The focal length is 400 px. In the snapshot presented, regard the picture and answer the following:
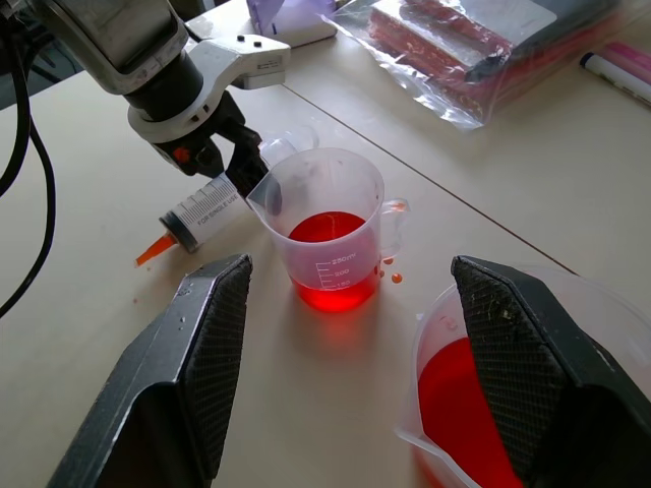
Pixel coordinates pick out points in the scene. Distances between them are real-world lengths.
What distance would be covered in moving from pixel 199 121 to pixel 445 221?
0.20m

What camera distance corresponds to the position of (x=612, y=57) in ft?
1.24

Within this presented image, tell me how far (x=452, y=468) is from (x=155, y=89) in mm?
229

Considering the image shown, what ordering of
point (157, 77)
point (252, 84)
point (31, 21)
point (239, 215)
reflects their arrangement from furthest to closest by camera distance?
point (239, 215)
point (252, 84)
point (157, 77)
point (31, 21)

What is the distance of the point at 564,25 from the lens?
1.183 ft

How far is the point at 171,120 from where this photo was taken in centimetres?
23.9

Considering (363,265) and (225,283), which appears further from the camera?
(363,265)

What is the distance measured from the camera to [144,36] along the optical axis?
20.1 centimetres

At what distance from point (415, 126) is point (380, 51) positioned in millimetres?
104

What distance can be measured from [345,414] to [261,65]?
0.23 meters

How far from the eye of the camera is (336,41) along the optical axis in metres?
0.49

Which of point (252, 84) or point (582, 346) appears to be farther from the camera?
point (252, 84)

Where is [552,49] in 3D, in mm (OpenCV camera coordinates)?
(220, -184, 372)

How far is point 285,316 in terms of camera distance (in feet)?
0.95

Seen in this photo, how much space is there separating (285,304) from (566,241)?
210 mm

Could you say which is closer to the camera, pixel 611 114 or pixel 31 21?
pixel 31 21

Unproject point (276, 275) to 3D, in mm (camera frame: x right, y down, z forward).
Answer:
(-33, 24, 311)

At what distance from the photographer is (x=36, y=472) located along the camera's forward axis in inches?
9.74

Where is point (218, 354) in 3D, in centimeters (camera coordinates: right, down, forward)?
(-1.8, 2.0, 7.3)

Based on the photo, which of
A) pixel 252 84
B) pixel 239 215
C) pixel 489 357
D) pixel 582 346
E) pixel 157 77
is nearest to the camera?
pixel 582 346

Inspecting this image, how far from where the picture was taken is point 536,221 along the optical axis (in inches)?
11.93

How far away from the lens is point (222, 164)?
0.977ft

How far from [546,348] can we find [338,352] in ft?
0.71
